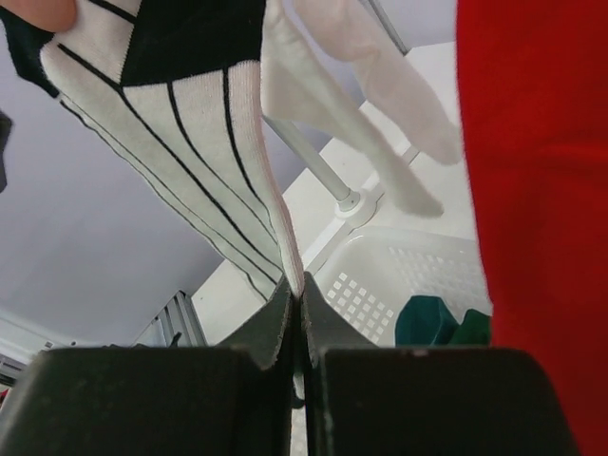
<question>Where along the depth axis is the point at [428, 270], counting from the camera?</question>
<answer>approx. 32.5 centimeters</answer>
<question>How far off is the point at [172, 229] from whoever took this picture?</question>
<answer>approx. 76.2 centimeters</answer>
<question>How much is the distance from the point at [428, 270] to the point at [412, 36]?</question>
<answer>approx. 65.7 centimeters</answer>
<question>Is the point at [412, 36] or the point at [246, 55] the nearer one?</question>
<answer>the point at [246, 55]</answer>
<question>Along the viewing direction, how far away is the point at [222, 323]?</question>
<answer>approx. 62.6 centimeters</answer>
<question>Does the gap between the lens and the point at [80, 312] exceed 56 centimeters? True or false?</question>
<answer>true</answer>
<question>How far from the camera would you say the point at [117, 267] is?</question>
<answer>approx. 73.7 centimeters</answer>
